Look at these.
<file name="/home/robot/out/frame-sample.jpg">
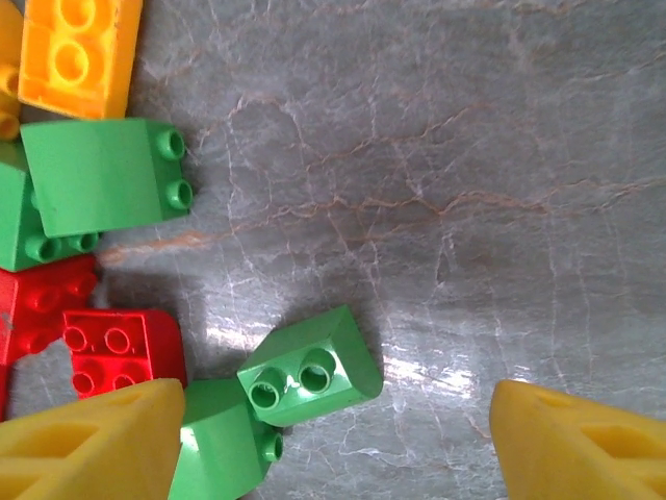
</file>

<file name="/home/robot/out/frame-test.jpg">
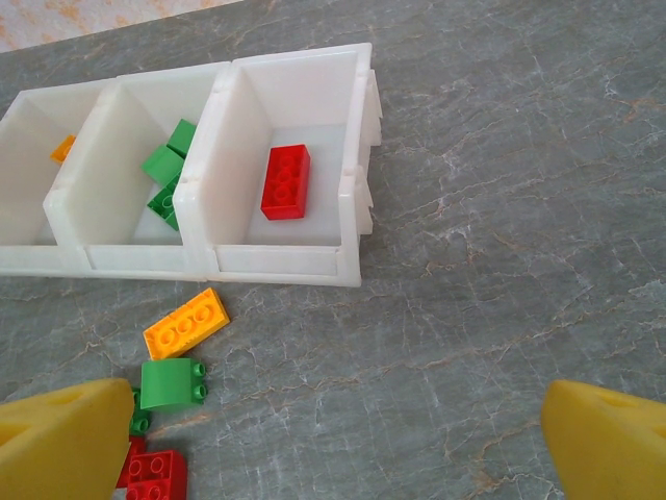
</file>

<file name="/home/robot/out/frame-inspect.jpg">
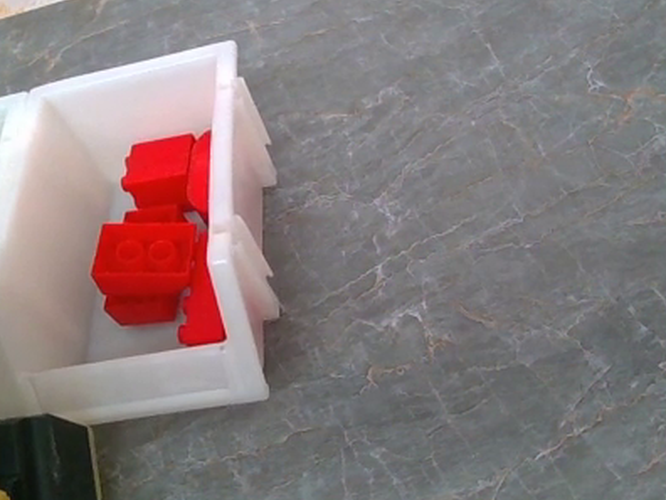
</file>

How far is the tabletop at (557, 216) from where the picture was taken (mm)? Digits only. 335
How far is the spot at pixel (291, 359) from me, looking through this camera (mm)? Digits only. 326
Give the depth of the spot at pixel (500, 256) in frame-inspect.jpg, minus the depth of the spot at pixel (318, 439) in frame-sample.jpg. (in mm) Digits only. 180
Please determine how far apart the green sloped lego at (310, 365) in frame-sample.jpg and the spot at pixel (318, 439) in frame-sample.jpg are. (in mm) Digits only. 56
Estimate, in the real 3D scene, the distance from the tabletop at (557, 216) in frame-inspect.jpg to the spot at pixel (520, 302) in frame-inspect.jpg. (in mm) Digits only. 54
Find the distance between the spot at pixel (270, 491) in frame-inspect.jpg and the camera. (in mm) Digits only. 291
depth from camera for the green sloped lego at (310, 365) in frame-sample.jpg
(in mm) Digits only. 111
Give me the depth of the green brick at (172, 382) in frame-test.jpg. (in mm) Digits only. 282
